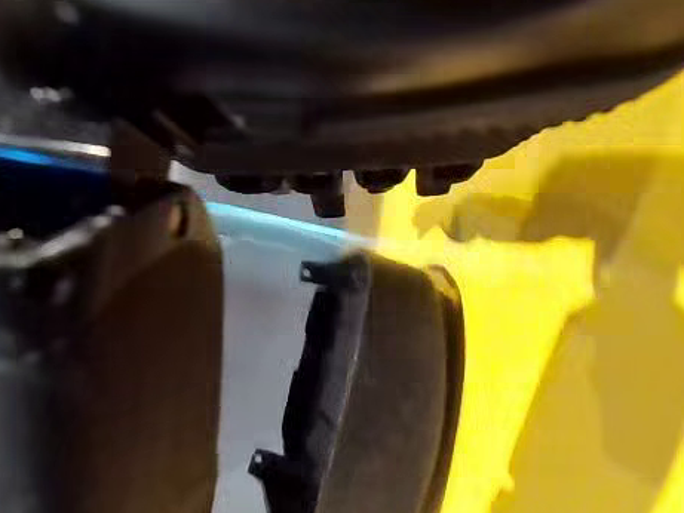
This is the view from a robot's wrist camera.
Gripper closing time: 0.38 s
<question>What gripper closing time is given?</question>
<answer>The gripper closing time given is 0.38 s.</answer>
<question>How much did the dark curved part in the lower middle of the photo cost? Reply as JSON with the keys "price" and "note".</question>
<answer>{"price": null, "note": "The photo can't tell what the part cost."}</answer>
<question>Estimate the distance between the camera and the housing at pixel <367, 427>. Tell me briefly.</question>
<answer>Maybe 156 millimeters.</answer>
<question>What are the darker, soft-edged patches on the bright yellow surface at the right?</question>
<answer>They look like shadows falling on the yellow surface.</answer>
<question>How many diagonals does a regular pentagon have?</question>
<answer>A regular pentagon has five diagonals.</answer>
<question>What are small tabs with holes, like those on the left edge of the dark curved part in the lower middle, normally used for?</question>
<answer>They are normally used for fastening a part to something else, such as with screws.</answer>
